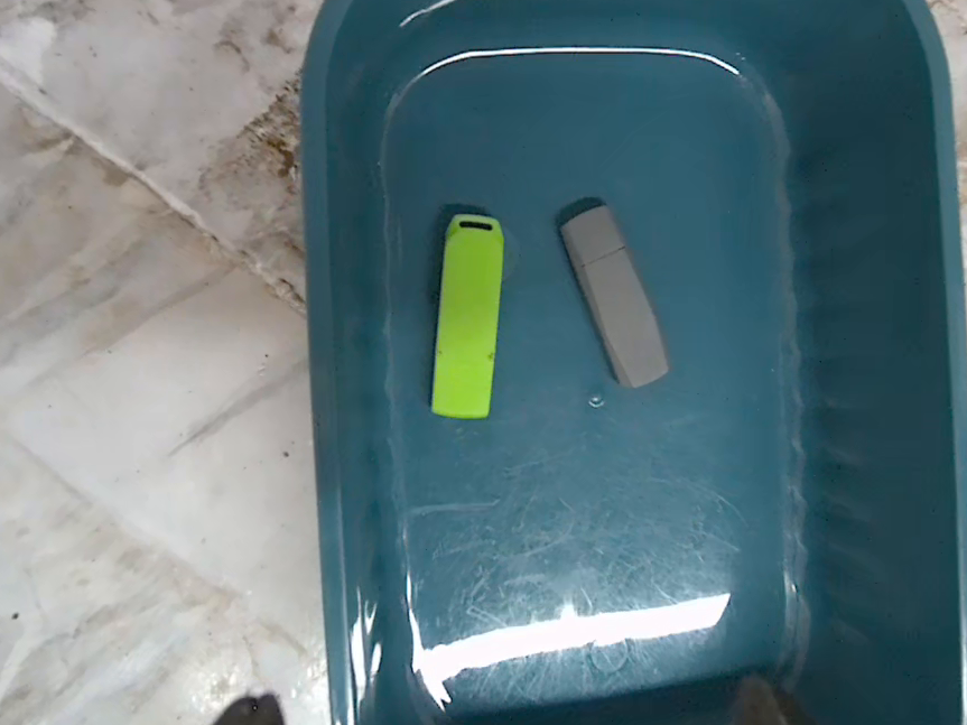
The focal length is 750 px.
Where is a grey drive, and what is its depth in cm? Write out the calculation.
Pixel: (613, 293)
Opposite edges: (582, 211), (649, 382)
Apparent size = sqrt((649 - 582)**2 + (382 - 211)**2) = 184 px
Real size ~ 5.5 cm
Distance = focal length * real size / apparent size = 750 * 5.5 / 184 = 22.4 cm
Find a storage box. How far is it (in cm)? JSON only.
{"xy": [893, 301], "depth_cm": 22.6}
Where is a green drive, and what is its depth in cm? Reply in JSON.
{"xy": [471, 319], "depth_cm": 22.9}
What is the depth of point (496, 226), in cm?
23.0
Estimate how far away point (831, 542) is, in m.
0.25
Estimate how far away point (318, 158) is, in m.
0.17
